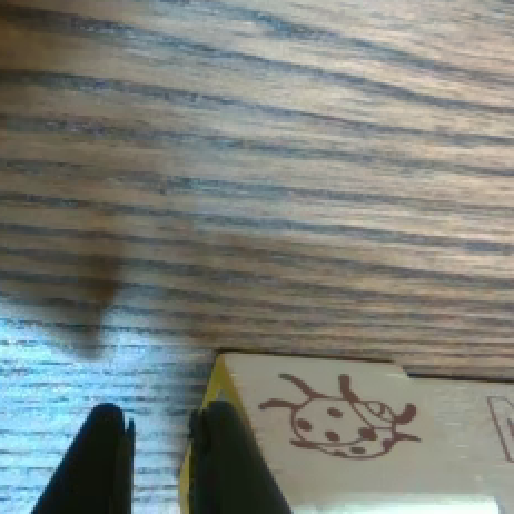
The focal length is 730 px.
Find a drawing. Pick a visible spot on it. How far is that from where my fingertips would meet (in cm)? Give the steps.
Where the fingertips would meet: at (145, 442), depth: about 9.5 cm
Drawing: at (343, 426), depth: about 9.8 cm
Forward = object depth - fingertip depth = 9.8 - 9.5 = 0.3 cm
Right of the fingertips: about 2.7 cm
Down from the fingertips: about -0.1 cm
Distance = sqrt(forward^2 + right^2 + down^2) = sqrt(0.3^2 + 2.7^2 + (-0.1)^2) = 2.7 cm
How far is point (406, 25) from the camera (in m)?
0.090
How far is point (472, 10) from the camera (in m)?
0.091
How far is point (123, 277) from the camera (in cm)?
10.0
